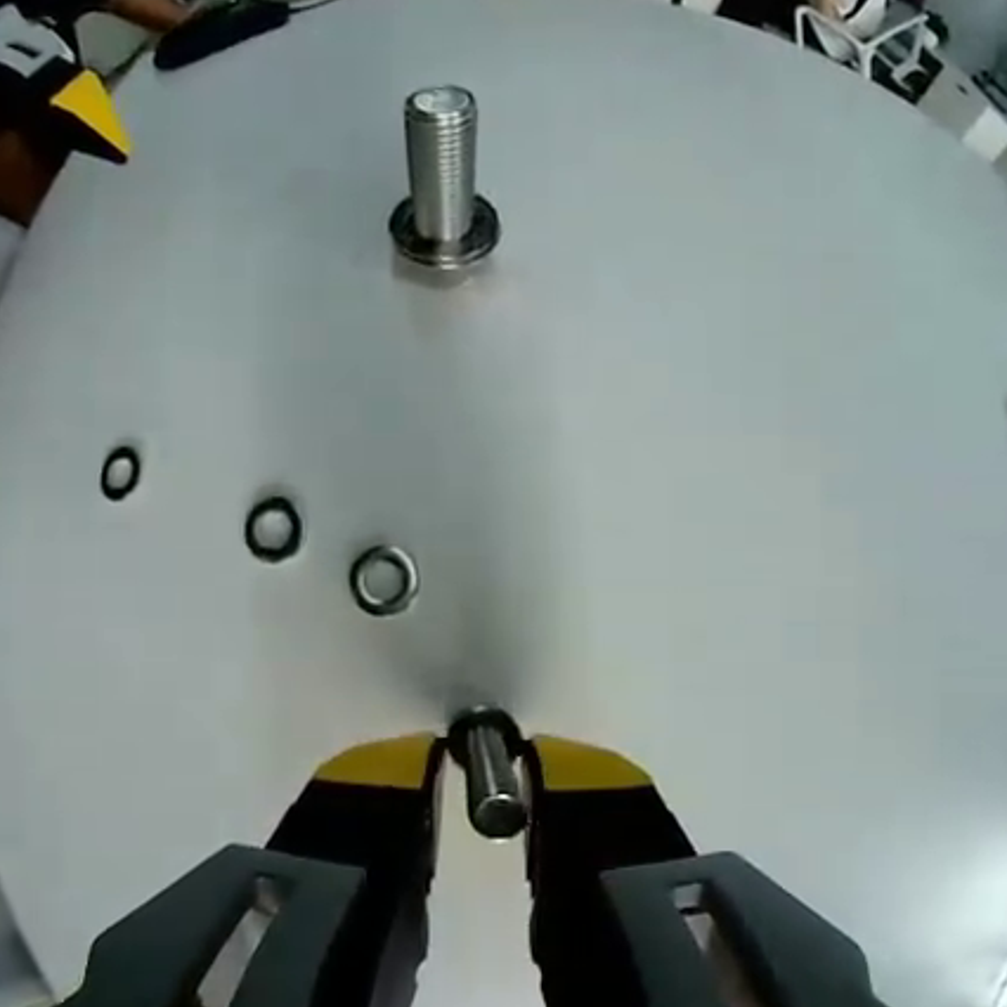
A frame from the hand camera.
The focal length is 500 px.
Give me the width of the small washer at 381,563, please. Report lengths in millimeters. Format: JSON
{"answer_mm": 18}
